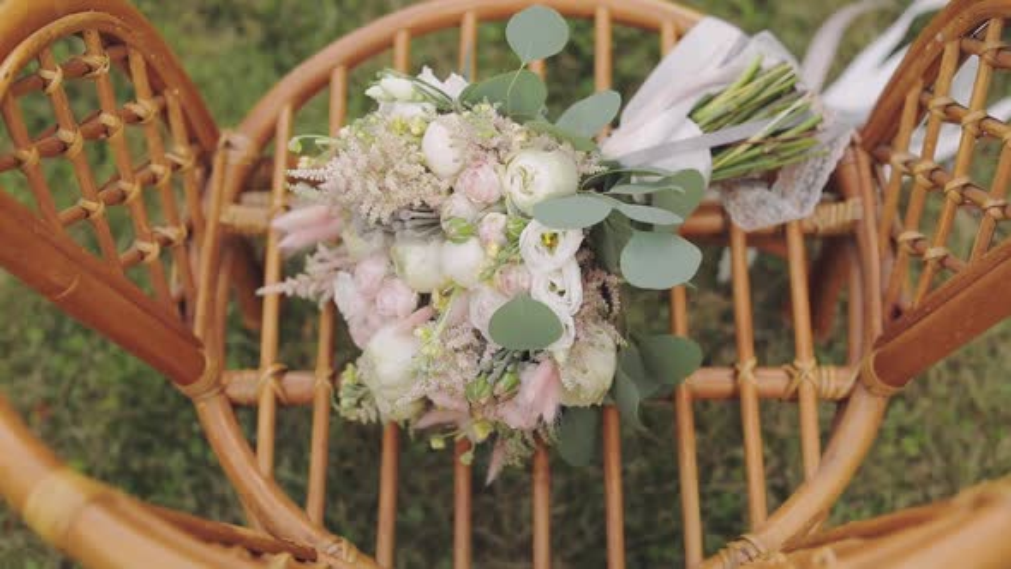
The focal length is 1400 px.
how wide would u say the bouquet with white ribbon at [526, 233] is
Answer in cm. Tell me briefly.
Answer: Looks like 27.7 centimeters.
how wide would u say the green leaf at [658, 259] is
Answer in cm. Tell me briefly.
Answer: Looks like 3.8 centimeters.
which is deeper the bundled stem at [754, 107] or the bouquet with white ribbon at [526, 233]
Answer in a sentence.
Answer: It would be the bundled stem.
